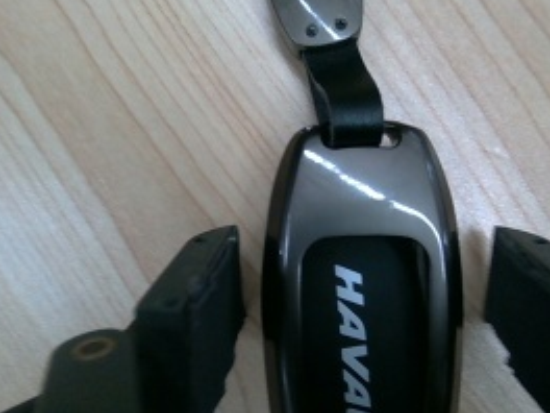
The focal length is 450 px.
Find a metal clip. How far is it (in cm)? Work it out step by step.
Pixel: (319, 9)
Opposite edges: (278, 17), (361, 17)
Size in pixels = 361 - 278 = 83 px
True size ≈ 1.9 cm
Depth = focal length · true size / size in pixels = 450 · 1.9 / 83 = 10.3 cm
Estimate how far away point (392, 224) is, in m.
0.091
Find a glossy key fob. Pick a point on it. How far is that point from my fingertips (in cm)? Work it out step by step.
Where the fingertips would meet: at (362, 259), depth ≈ 11.2 cm
Glossy key fob: at (361, 274), depth ≈ 9.6 cm
Forward = object depth - fingertip depth = 9.6 - 11.2 = -1.6 cm
Right of the fingertips ≈ -0.1 cm
Down from the fingertips ≈ 0.2 cm
Straight-line distance = √(forward² + right² + down²) = √((-1.6)² + (-0.1)² + 0.2²) = 1.6 cm
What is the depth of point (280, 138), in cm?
10.9
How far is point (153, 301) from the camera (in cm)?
6.6
